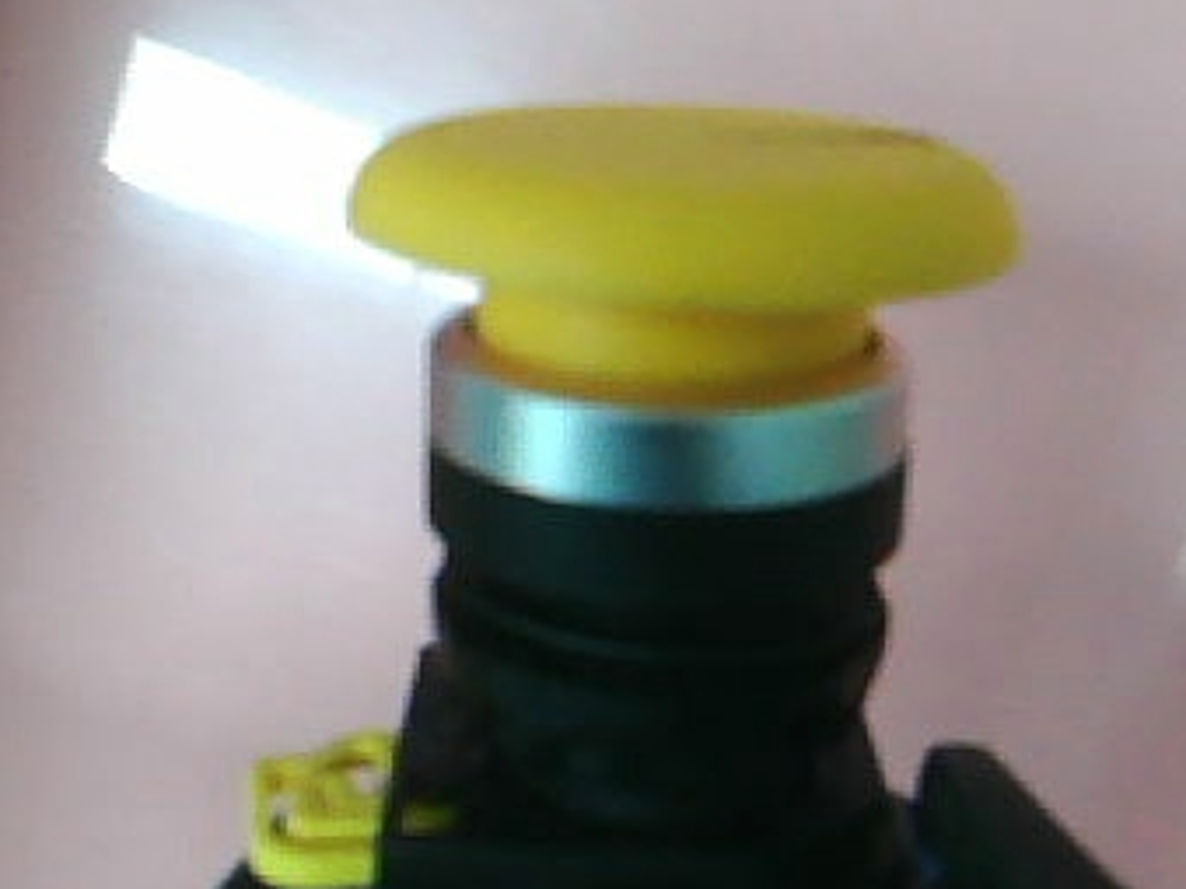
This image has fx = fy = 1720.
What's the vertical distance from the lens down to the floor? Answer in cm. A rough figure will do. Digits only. 19
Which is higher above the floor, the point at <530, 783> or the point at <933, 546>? point at <530, 783>
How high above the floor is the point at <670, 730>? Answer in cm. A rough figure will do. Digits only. 10
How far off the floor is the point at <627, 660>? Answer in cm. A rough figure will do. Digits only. 10
